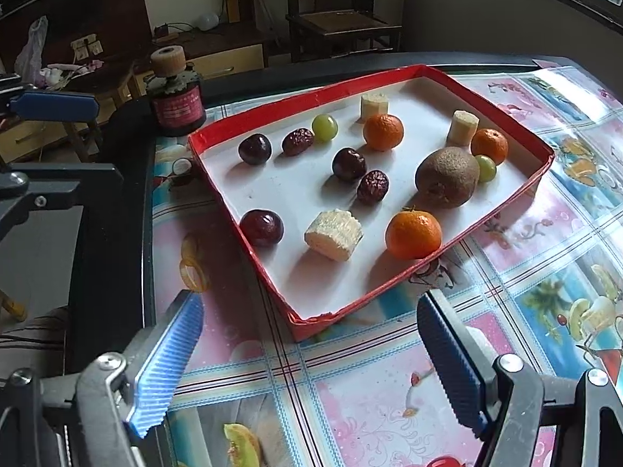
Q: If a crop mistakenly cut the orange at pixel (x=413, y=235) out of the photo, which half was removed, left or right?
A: right
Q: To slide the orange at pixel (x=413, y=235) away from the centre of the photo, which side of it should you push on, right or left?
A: left
